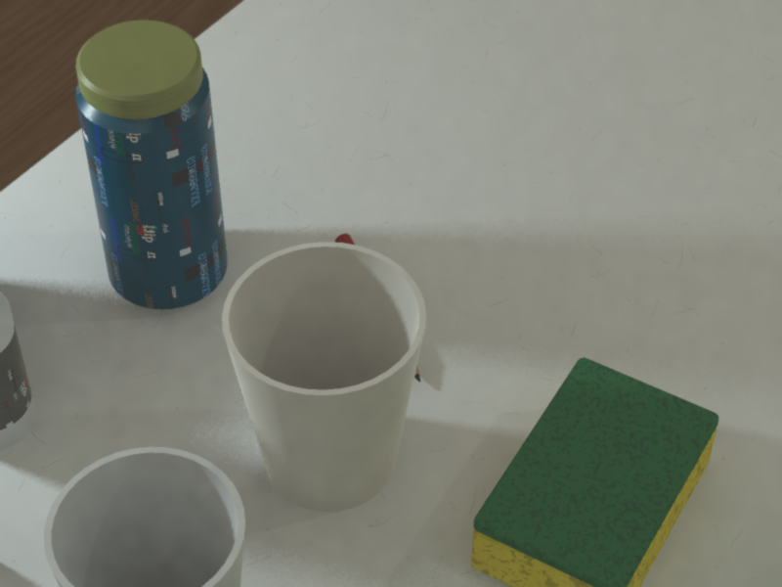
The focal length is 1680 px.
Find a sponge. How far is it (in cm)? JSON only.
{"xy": [594, 484], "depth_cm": 77.0}
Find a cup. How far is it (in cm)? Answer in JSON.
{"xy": [324, 344], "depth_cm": 81.6}
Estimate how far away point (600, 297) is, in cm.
89.9
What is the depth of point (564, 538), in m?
0.751
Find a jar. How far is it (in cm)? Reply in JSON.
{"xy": [152, 162], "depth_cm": 80.7}
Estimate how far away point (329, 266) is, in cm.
78.5
